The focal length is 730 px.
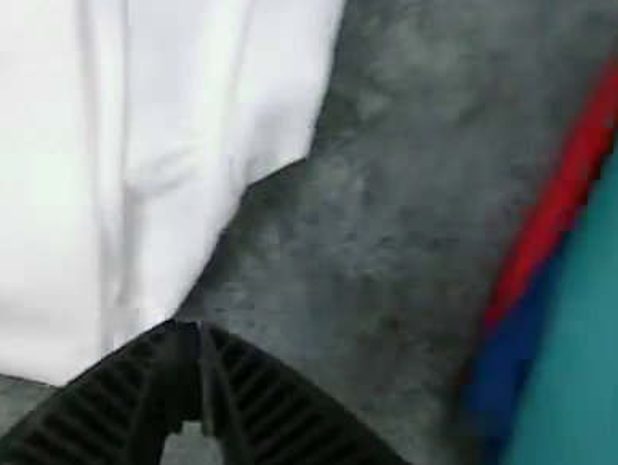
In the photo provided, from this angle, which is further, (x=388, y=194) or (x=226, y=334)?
(x=388, y=194)

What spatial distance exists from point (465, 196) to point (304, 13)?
0.203 feet

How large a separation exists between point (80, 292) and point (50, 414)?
75mm

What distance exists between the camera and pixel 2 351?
6.72 inches

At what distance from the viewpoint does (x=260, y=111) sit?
0.560 ft

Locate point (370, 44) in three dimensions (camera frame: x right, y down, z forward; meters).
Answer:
(0.015, -0.047, 0.183)

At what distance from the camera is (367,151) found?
18.6 cm

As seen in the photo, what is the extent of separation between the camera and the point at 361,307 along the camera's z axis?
18.9cm

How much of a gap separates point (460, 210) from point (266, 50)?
0.213 ft

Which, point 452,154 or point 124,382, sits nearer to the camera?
point 124,382

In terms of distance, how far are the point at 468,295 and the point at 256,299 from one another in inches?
2.19

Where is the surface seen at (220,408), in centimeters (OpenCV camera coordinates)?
(-1.4, 2.9, 11.7)

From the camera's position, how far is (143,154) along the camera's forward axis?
16.9 centimetres

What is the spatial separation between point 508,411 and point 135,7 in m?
0.125

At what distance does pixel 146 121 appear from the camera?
0.169 m

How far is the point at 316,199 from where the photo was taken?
0.184 m

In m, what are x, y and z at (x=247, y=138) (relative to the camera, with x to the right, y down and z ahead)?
(-0.014, -0.022, 0.170)

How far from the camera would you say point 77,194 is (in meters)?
0.170

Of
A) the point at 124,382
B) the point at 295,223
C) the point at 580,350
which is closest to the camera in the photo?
the point at 124,382

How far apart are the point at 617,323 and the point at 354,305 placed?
2.48 inches

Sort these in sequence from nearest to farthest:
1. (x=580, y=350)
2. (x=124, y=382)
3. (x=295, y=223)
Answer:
(x=124, y=382) < (x=580, y=350) < (x=295, y=223)

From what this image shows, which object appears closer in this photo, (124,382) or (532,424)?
(124,382)

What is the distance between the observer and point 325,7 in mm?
172
